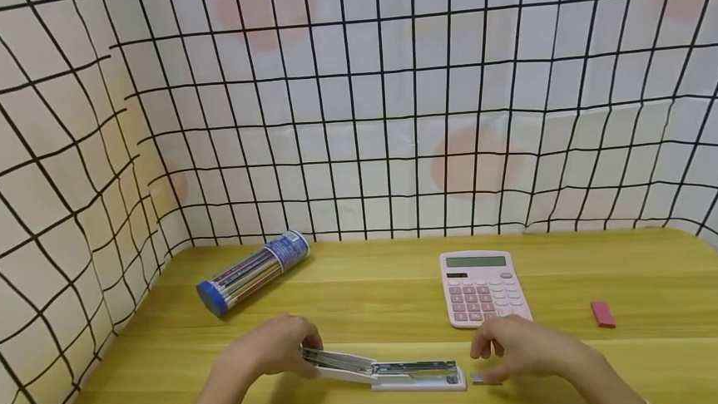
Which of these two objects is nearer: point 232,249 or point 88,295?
point 88,295

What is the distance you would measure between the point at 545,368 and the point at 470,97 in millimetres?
439

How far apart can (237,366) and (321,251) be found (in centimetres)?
38.4

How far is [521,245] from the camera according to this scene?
0.761m

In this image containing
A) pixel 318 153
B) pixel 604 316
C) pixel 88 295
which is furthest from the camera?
pixel 318 153

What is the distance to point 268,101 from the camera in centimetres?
66.6

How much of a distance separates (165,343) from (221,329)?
8.3 centimetres

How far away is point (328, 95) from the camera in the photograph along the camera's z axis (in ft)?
2.161

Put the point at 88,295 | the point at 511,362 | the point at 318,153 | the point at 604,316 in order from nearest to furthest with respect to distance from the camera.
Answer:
the point at 511,362, the point at 88,295, the point at 604,316, the point at 318,153

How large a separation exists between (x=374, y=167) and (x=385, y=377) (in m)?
0.379

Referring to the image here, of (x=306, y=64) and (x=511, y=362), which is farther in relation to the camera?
(x=306, y=64)

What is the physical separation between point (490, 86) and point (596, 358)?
439 mm

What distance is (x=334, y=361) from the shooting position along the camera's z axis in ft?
1.744

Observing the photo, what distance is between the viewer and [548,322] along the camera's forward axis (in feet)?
1.972

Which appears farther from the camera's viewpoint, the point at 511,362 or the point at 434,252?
the point at 434,252

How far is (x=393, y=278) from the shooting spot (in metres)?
0.686

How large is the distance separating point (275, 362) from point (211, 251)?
0.442m

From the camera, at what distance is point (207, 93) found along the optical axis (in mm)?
658

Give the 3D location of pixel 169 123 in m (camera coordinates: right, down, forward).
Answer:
(-0.334, -0.154, 0.688)

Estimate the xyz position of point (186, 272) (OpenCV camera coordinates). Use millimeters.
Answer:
(-330, 149, 765)

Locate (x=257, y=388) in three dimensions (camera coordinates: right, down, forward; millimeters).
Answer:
(-135, 274, 540)

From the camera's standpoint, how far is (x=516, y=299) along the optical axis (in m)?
0.634

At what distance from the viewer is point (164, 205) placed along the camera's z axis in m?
0.748
